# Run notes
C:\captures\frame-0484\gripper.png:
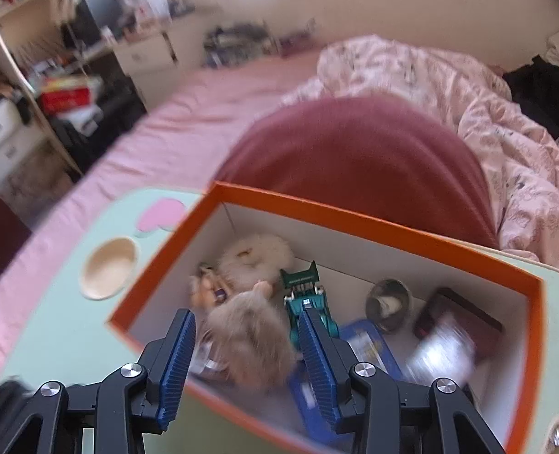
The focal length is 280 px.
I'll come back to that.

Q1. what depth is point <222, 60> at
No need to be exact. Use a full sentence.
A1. The camera depth at point <222, 60> is 111 cm.

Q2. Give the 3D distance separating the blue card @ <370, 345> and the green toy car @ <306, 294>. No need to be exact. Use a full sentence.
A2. Measured in 3D, the distance from the blue card @ <370, 345> to the green toy car @ <306, 294> is 6 cm.

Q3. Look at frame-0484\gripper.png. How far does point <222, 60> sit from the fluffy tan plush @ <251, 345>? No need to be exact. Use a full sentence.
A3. The segment joining the fluffy tan plush @ <251, 345> and point <222, 60> has a length of 129 cm.

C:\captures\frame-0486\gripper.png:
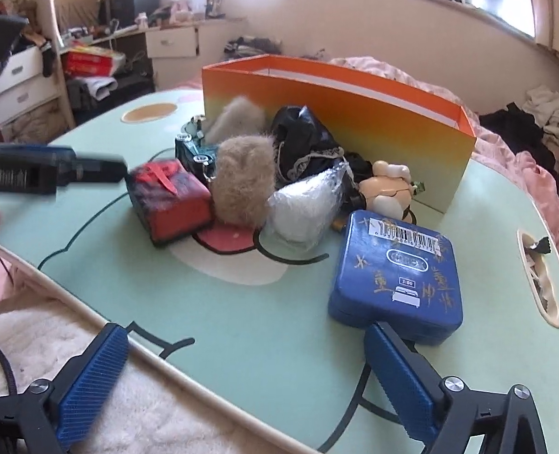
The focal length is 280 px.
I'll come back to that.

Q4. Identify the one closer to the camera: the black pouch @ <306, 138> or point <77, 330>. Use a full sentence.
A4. From the camera's viewpoint, the closer of the black pouch @ <306, 138> and point <77, 330> is point <77, 330>.

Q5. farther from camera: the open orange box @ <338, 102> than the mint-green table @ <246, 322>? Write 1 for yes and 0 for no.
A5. 1

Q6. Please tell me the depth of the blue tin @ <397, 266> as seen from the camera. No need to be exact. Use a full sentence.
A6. In this image, the depth of the blue tin @ <397, 266> is roughly 13 cm.

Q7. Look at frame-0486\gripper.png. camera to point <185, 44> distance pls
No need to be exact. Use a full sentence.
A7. Point <185, 44> appears at a camera distance of 125 cm.

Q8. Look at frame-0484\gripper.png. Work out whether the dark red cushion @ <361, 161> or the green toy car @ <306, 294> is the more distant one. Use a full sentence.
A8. Between the green toy car @ <306, 294> and the dark red cushion @ <361, 161>, the one that lies farther from the camera is the dark red cushion.

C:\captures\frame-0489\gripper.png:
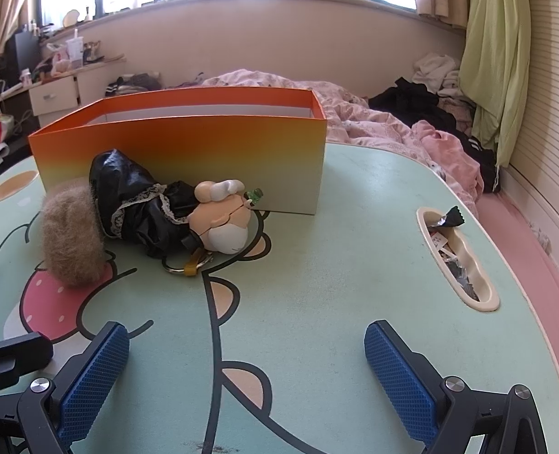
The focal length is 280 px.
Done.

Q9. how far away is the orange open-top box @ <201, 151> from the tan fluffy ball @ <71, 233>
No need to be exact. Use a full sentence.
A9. A straight line from the tan fluffy ball @ <71, 233> to the orange open-top box @ <201, 151> would be 10 cm long.

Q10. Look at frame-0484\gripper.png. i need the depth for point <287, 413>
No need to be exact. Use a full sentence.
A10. The distance between the lens and point <287, 413> is 15 cm.

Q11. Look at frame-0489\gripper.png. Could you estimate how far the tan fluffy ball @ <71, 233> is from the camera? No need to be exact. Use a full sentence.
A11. The tan fluffy ball @ <71, 233> sits 12 cm from the camera.

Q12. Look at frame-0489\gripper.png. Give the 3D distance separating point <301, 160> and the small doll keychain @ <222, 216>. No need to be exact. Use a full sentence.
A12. The straight-line distance between point <301, 160> and the small doll keychain @ <222, 216> is 7 cm.

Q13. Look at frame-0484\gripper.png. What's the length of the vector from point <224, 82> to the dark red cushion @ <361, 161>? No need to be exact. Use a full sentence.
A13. Measured in 3D, the distance from point <224, 82> to the dark red cushion @ <361, 161> is 96 cm.

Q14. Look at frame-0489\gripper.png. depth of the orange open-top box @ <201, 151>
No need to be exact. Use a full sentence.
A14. Along the camera's viewing axis, the orange open-top box @ <201, 151> is 18 cm out.

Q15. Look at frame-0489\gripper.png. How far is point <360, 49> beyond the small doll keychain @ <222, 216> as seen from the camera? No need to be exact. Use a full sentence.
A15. With the small doll keychain @ <222, 216> set to zero depth, point <360, 49> sits at 113 cm.

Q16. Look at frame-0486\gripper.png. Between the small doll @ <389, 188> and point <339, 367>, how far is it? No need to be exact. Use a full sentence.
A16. Going straight from point <339, 367> to the small doll @ <389, 188> covers 11 cm.

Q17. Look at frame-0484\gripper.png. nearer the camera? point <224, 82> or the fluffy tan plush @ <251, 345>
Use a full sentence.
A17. Looking at point <224, 82> and the fluffy tan plush @ <251, 345>, what sits nearer the lens is the fluffy tan plush @ <251, 345>.

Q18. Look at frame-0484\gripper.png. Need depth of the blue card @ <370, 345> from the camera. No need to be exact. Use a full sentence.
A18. The camera depth at the blue card @ <370, 345> is 16 cm.

